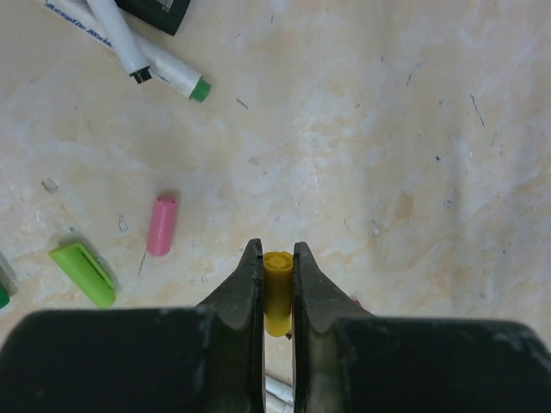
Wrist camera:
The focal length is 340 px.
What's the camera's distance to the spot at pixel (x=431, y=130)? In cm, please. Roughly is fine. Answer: 21
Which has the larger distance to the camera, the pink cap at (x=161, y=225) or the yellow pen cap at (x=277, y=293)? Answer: pink cap
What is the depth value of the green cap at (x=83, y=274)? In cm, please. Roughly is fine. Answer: 18
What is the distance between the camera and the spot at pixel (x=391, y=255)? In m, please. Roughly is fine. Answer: 0.24
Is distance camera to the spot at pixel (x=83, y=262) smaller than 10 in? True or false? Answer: True.
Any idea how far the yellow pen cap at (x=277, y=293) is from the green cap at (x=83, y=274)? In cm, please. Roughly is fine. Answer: 12
